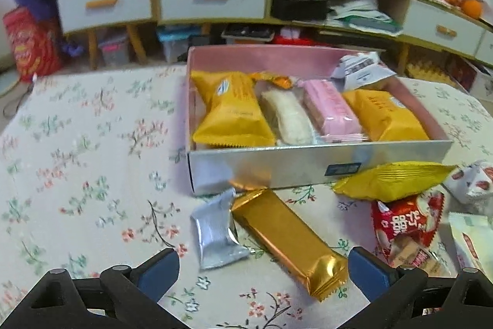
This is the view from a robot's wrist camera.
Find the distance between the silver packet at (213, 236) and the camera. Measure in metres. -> 0.193 m
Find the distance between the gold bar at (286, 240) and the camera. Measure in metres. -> 0.198 m
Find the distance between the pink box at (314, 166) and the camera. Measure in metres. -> 0.227 m
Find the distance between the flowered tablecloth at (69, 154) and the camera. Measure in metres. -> 0.249 m
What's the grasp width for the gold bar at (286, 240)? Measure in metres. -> 0.034 m
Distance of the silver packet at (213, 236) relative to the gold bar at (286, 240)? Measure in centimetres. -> 5.0 cm
